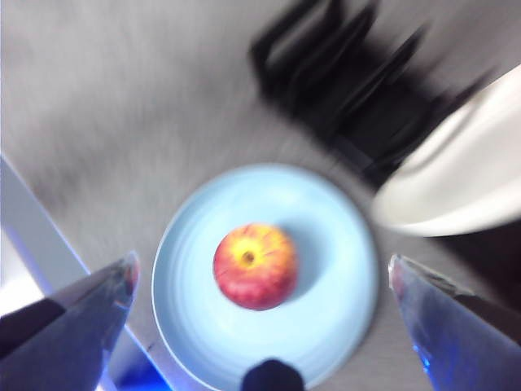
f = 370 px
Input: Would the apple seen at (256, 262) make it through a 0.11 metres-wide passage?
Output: Yes.
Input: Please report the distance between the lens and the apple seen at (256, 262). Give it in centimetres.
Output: 28.4 centimetres.
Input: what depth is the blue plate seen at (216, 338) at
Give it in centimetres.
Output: 33.2 centimetres.
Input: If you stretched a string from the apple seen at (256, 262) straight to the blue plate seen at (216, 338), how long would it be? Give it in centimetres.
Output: 9.8 centimetres.
